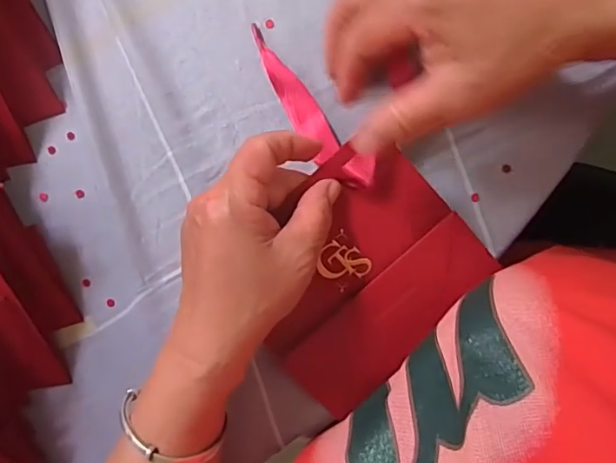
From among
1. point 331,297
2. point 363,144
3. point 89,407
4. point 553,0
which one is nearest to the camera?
point 553,0

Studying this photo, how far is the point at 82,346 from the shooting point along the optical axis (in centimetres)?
33.6

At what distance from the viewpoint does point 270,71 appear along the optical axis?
30.9 cm

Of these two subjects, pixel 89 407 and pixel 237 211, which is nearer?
pixel 237 211

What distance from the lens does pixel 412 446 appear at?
25.3 cm

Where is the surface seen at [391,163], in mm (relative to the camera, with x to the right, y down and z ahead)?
(49, -40, 297)

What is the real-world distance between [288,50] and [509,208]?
168mm

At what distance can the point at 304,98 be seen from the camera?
0.308 metres

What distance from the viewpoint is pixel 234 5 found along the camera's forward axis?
1.042ft

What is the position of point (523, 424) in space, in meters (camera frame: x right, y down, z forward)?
(0.092, 0.082, 0.217)

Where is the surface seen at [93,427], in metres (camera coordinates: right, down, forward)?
(-0.143, 0.130, 0.338)

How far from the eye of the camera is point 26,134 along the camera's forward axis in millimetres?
326

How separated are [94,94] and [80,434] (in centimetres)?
22.3

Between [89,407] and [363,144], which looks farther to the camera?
[89,407]

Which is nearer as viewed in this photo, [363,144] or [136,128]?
[363,144]

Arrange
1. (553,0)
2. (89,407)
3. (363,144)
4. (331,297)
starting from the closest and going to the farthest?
(553,0)
(363,144)
(331,297)
(89,407)

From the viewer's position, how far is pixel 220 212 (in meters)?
0.242

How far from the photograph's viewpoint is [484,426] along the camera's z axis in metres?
0.221

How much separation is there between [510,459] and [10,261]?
0.279 metres

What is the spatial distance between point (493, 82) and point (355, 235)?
11.4cm

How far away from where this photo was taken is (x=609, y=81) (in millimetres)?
301

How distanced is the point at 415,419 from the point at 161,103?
23.7cm
